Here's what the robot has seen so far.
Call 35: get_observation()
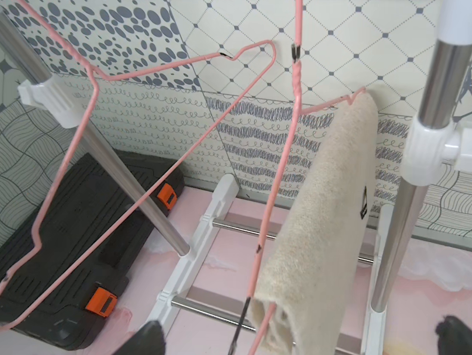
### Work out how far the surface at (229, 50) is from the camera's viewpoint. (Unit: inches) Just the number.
18.0

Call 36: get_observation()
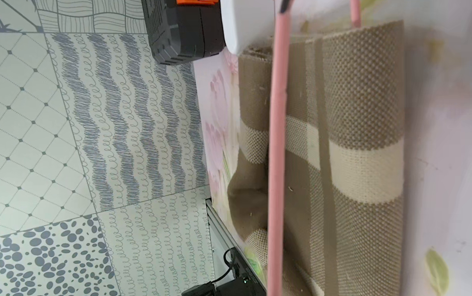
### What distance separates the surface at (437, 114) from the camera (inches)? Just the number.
5.3

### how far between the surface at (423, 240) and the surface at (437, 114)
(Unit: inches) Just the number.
2.9

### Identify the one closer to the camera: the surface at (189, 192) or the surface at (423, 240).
surface at (423, 240)

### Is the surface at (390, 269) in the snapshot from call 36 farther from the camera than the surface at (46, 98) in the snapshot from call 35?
No

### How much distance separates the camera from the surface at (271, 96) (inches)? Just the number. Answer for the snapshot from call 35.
19.0

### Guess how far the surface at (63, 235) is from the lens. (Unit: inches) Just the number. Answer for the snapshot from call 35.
26.9

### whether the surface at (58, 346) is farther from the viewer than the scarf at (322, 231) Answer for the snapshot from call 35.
Yes

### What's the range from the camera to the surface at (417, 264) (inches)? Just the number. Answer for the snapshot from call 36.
6.1

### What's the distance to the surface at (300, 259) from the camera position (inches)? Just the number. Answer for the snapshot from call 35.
9.5

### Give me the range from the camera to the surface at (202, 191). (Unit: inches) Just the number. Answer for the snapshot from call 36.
29.1

